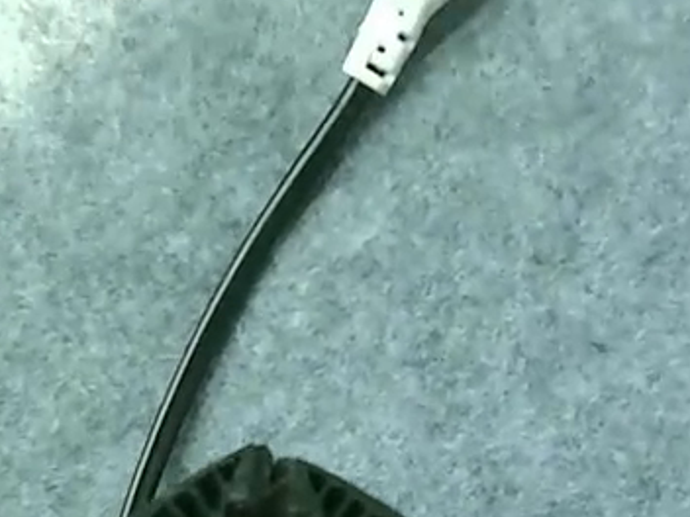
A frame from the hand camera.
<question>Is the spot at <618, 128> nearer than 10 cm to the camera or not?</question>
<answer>No</answer>
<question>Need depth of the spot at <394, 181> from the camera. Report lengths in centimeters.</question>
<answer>17.8 cm</answer>
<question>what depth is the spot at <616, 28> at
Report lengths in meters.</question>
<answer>0.179 m</answer>
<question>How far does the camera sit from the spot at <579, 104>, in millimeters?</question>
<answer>179 mm</answer>
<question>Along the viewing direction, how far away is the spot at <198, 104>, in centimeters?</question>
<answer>17.6 cm</answer>
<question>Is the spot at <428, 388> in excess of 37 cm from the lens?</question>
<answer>No</answer>
